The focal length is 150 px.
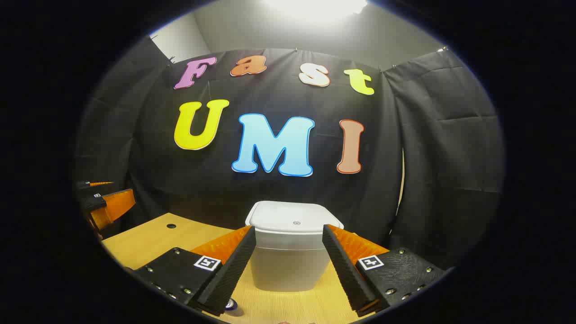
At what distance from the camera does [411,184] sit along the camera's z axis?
539 mm

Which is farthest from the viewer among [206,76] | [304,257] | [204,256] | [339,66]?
[339,66]

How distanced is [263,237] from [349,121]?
67.3 cm

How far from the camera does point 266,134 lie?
59.2 cm

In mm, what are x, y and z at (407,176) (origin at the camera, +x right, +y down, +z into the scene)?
(627, 61, 566)

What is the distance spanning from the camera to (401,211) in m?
0.57

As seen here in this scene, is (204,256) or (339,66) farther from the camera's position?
(339,66)

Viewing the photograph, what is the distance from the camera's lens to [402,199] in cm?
58.9

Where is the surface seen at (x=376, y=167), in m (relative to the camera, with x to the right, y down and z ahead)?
(0.465, 0.007, 0.663)

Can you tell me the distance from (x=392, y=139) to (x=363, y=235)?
0.65 m

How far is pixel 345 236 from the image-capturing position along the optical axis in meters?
0.12

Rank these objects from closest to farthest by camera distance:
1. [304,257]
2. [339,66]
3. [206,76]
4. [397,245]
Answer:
[304,257] → [397,245] → [206,76] → [339,66]

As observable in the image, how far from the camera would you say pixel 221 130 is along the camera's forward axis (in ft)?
1.93

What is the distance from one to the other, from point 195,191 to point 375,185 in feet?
3.04

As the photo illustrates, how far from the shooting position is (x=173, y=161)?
56.3 cm

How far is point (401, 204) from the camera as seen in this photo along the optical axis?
23.03 inches

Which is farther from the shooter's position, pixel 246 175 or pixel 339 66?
pixel 339 66

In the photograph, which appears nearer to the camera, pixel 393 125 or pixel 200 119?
pixel 200 119

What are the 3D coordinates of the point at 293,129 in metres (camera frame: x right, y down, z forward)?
(0.015, -0.183, 0.603)

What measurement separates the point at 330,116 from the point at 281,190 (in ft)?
1.50

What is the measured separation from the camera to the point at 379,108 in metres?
0.67

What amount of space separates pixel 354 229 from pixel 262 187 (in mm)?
586

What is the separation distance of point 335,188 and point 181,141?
816 millimetres
